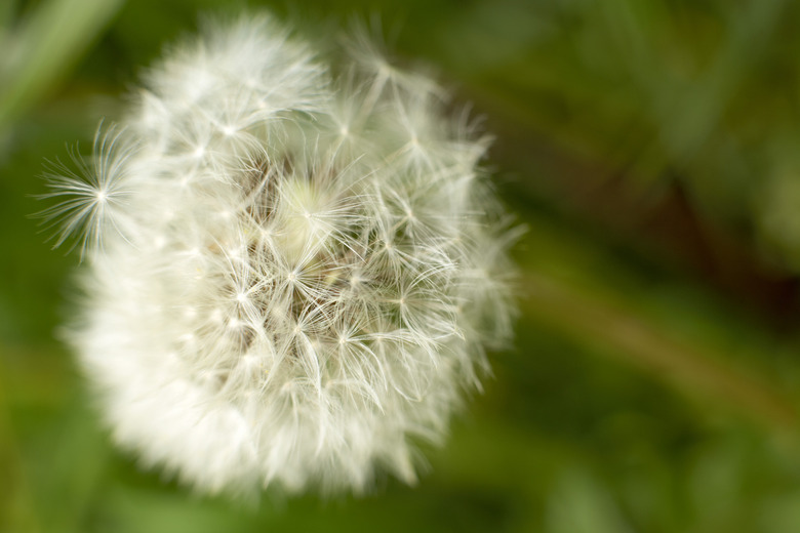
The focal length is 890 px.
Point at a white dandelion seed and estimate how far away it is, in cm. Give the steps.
Pixel: (283, 263)
Edges: (267, 17), (300, 489)
Size in pixels = sqrt((300 - 267)^2 + (489 - 17)^2) = 473 px
Physical size: about 4.3 cm
Depth = focal length * physical size / size in pixels = 890 * 4.3 / 473 = 8.1 cm
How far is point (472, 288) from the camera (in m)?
0.082
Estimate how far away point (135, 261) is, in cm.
8.2
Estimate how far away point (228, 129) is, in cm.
7.9
